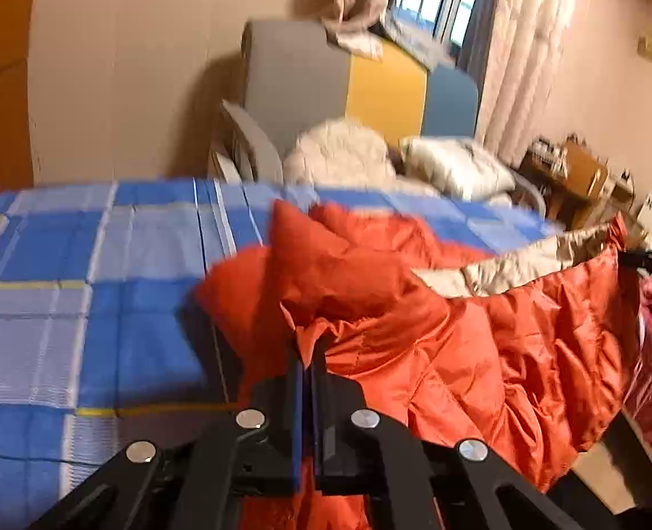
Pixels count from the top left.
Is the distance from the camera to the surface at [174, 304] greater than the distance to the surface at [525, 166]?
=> No
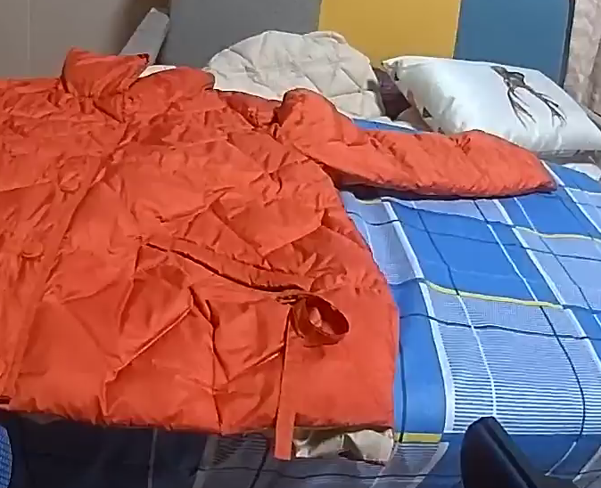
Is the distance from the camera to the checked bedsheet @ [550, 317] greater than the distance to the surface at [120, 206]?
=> Yes
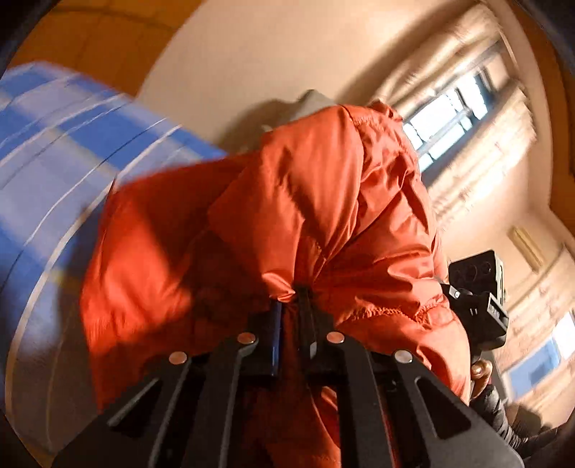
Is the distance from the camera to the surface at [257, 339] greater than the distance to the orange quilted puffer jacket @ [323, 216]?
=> No
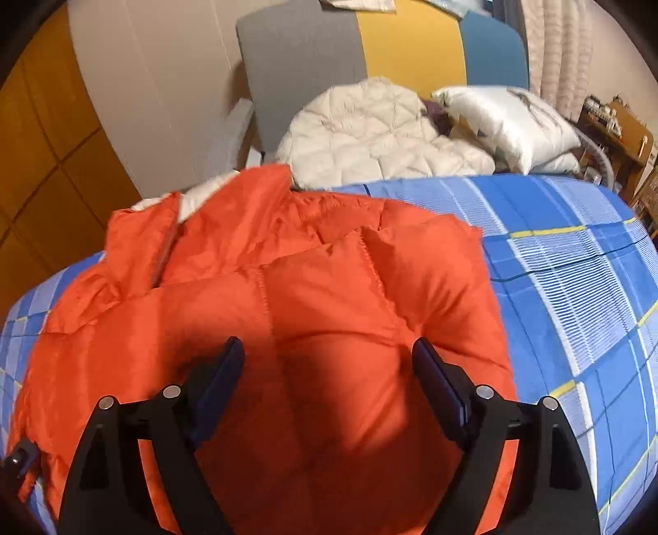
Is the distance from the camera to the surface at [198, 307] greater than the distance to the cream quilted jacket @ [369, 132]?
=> No
